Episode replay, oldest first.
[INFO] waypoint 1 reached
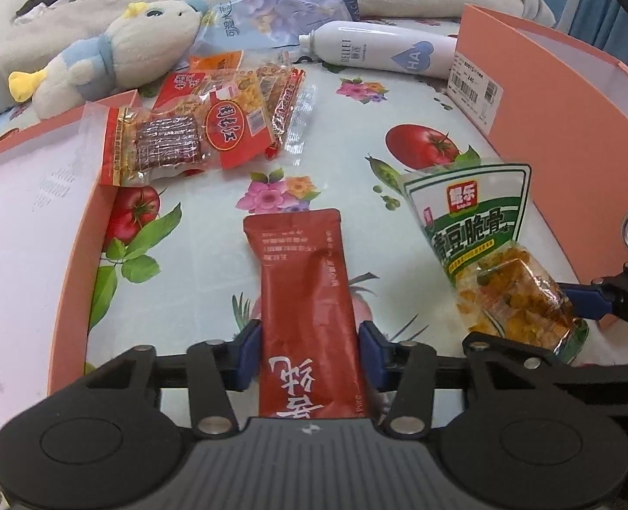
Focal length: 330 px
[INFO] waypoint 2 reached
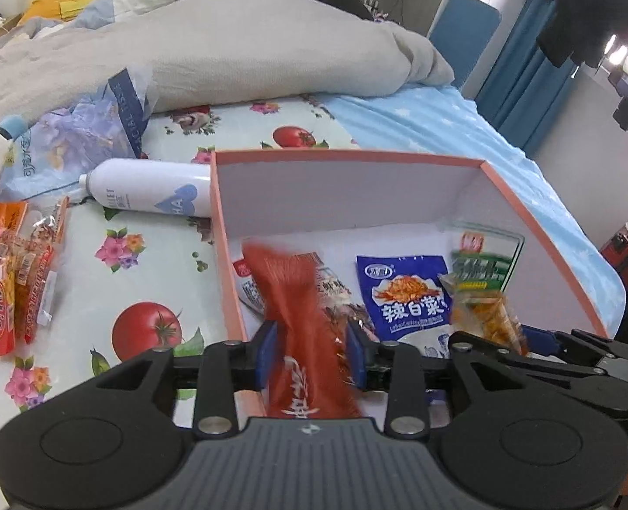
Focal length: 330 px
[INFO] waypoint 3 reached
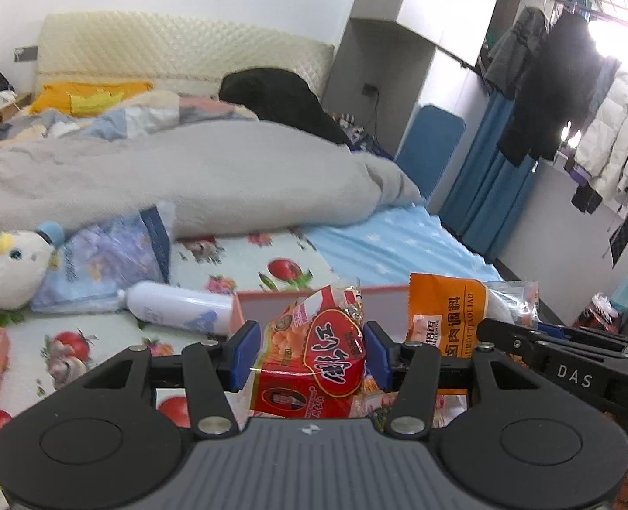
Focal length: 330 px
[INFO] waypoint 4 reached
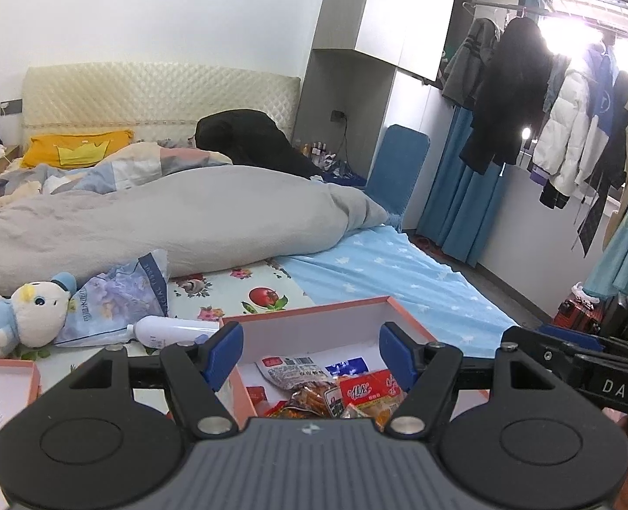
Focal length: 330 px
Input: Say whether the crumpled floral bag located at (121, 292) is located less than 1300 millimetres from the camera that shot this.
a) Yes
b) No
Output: a) Yes
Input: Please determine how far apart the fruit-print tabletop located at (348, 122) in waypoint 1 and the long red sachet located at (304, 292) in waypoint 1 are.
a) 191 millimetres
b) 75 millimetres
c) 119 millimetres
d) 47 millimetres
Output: a) 191 millimetres
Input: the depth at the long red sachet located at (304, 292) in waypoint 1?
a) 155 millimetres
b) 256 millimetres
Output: a) 155 millimetres
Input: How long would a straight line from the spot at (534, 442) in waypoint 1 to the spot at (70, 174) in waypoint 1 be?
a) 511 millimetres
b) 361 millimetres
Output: b) 361 millimetres
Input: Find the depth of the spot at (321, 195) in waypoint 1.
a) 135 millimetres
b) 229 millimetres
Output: b) 229 millimetres
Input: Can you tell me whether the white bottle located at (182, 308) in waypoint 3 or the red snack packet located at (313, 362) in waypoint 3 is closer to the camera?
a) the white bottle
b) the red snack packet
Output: b) the red snack packet
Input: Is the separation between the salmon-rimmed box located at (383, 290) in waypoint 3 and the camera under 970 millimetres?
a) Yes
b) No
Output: a) Yes
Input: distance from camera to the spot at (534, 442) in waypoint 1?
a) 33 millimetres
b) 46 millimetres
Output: b) 46 millimetres
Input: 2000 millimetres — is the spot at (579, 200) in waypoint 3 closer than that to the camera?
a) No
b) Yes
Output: b) Yes
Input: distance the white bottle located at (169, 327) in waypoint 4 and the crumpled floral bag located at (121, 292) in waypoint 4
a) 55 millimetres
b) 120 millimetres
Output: b) 120 millimetres
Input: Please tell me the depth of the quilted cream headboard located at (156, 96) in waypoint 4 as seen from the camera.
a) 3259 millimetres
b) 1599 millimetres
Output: b) 1599 millimetres
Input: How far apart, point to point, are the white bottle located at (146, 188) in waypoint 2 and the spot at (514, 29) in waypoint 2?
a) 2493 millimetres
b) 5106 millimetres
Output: a) 2493 millimetres
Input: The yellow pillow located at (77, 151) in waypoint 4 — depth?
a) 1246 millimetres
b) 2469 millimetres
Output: a) 1246 millimetres
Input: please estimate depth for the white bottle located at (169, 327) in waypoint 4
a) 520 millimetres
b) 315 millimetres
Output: a) 520 millimetres
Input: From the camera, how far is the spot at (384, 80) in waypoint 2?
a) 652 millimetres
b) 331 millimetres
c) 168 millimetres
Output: a) 652 millimetres
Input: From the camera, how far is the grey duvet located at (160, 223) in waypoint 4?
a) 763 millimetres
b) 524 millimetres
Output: a) 763 millimetres
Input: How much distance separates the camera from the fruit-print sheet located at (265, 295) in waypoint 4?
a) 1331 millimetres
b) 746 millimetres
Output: b) 746 millimetres
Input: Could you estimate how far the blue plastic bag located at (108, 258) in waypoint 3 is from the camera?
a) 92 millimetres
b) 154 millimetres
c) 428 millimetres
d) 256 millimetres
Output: c) 428 millimetres
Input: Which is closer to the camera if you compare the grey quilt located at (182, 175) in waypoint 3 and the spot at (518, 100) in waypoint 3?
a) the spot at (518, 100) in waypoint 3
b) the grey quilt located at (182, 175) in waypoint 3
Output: b) the grey quilt located at (182, 175) in waypoint 3
